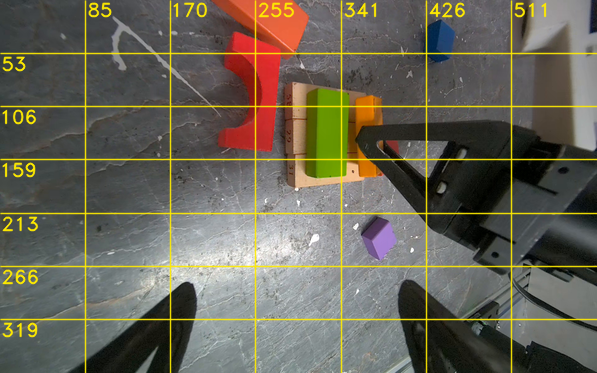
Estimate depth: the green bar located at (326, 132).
15.4 centimetres
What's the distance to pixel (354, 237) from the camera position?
22.1 centimetres
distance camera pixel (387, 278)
25.6 centimetres
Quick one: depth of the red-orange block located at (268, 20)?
13.8 centimetres
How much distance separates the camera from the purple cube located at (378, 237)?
21.6 centimetres
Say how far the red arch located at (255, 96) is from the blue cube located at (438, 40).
22.1 centimetres
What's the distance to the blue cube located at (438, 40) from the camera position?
22.7 centimetres
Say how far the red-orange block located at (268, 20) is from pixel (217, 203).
12.1 centimetres
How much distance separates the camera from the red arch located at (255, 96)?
13.7 centimetres
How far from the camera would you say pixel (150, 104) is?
12.5 centimetres
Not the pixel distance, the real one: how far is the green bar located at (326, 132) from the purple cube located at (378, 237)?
12.5 centimetres
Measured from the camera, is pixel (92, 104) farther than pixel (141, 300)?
no
